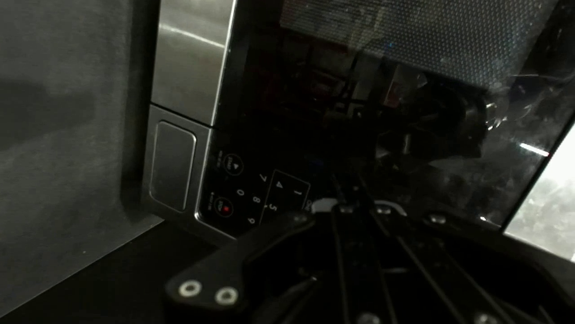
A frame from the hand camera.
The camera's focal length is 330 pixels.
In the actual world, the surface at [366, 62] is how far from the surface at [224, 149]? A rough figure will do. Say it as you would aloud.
twelve centimetres
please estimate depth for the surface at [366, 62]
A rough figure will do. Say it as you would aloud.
twenty centimetres
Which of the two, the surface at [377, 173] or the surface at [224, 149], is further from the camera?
the surface at [224, 149]
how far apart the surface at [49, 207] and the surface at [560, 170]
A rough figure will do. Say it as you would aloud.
thirty-two centimetres
